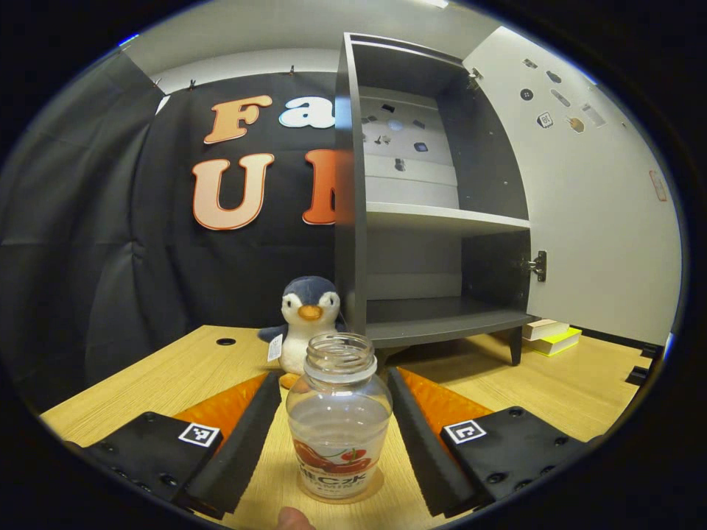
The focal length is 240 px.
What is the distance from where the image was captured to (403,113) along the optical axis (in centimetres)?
66.0

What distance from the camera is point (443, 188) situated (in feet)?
2.188

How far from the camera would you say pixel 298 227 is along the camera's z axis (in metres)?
0.787

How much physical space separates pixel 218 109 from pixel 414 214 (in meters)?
1.101

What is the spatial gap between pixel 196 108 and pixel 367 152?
932 mm

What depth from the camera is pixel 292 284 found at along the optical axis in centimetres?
40.8

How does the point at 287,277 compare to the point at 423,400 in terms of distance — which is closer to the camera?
the point at 423,400

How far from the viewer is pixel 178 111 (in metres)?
0.670

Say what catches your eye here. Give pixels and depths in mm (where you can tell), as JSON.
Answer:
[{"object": "dark grey open-fronted cabinet", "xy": [435, 220]}, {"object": "plush penguin toy", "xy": [306, 324], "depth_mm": 388}, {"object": "clear uncapped bottle", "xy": [338, 420]}]

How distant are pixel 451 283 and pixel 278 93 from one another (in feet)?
3.869

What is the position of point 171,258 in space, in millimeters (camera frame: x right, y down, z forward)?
(-730, -31, 747)

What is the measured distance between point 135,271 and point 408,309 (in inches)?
37.82

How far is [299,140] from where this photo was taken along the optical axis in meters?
0.786

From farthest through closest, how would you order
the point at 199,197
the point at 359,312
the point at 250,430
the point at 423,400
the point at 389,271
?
the point at 199,197
the point at 389,271
the point at 359,312
the point at 423,400
the point at 250,430

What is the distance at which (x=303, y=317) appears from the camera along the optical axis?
37.9 centimetres

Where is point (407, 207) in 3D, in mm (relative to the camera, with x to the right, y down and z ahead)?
(80, -95, 329)

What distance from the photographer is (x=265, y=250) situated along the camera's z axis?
0.778 metres

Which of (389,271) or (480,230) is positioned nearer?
(480,230)
